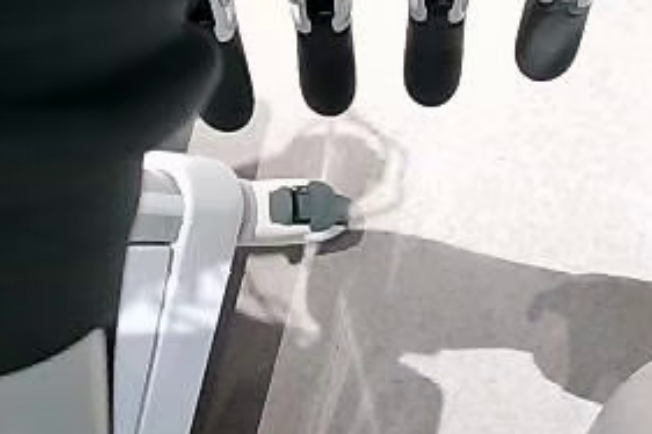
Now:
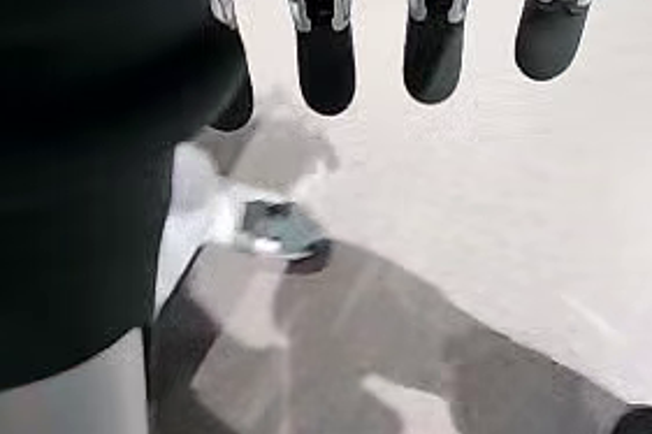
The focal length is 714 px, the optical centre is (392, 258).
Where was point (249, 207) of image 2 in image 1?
[272, 196]
